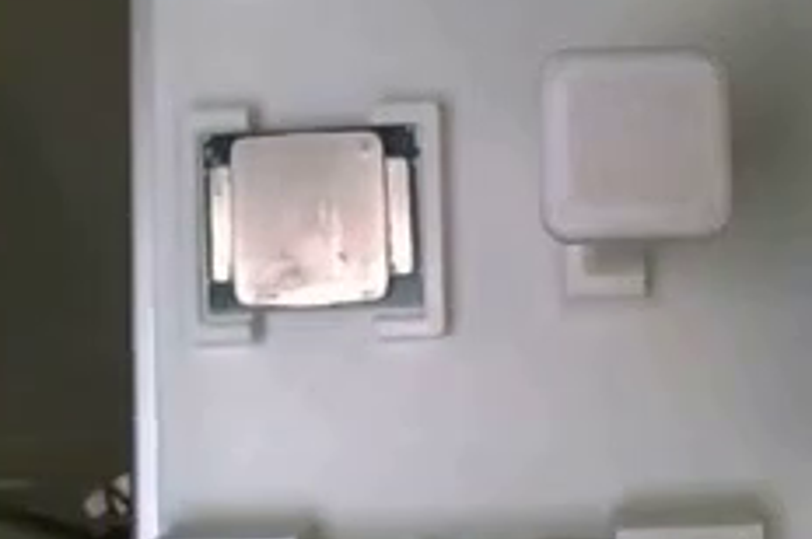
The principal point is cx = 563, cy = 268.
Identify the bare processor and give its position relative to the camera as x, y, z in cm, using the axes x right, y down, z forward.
(-6.3, -1.2, 33.7)
